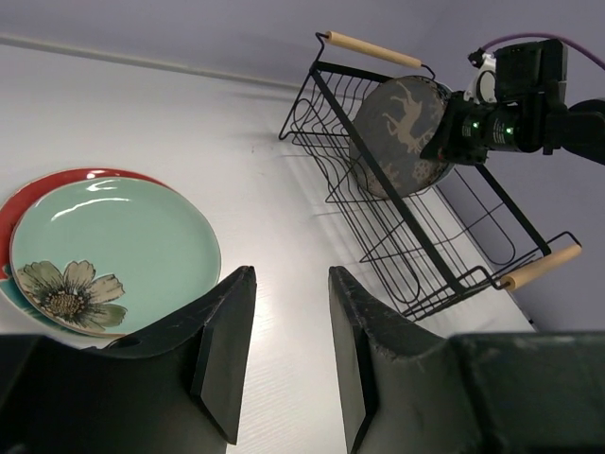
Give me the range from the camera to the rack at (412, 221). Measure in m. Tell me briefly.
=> Estimated at 0.476m.
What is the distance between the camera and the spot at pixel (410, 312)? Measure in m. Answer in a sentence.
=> The spot at pixel (410, 312) sits about 0.571m away.
